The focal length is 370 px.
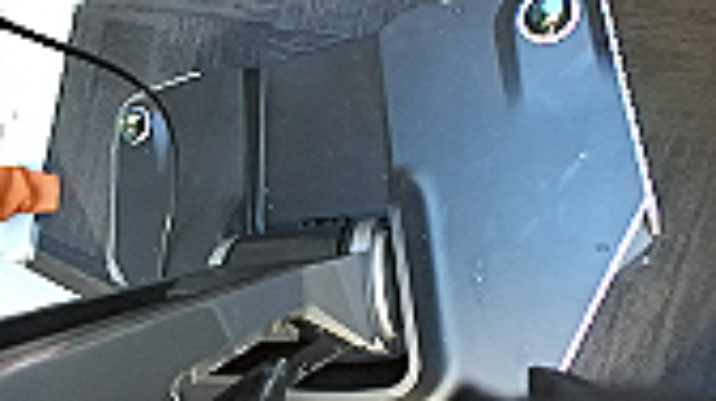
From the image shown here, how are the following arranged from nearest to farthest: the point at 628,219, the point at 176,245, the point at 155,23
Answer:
the point at 628,219, the point at 176,245, the point at 155,23

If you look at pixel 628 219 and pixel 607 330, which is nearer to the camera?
pixel 628 219

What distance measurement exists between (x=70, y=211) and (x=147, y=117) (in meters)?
0.610

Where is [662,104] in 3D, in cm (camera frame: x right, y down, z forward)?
(49.0, -15.5, 57.4)

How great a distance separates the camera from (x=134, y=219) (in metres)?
0.534

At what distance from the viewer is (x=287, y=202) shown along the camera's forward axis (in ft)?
1.587

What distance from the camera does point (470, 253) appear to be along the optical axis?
37.9cm

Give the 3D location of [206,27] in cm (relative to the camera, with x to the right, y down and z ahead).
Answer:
(-31.6, -39.4, 83.0)

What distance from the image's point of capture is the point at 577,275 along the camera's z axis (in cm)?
34.7

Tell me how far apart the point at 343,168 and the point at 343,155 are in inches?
0.65

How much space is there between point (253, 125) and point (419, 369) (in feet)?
1.191

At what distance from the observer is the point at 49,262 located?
0.976m

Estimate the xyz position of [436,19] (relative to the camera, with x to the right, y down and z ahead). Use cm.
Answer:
(10.1, -20.9, 41.9)

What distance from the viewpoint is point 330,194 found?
0.465 meters

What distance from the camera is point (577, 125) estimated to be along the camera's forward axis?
1.195ft

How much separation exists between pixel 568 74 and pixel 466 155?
126 mm

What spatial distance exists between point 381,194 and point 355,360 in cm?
18.9

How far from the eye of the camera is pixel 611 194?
0.350m

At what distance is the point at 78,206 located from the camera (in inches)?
37.20

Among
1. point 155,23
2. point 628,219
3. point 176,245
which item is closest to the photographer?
point 628,219

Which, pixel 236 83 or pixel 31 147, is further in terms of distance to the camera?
pixel 31 147

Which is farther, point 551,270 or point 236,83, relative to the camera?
point 236,83

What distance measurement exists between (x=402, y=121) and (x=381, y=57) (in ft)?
0.276
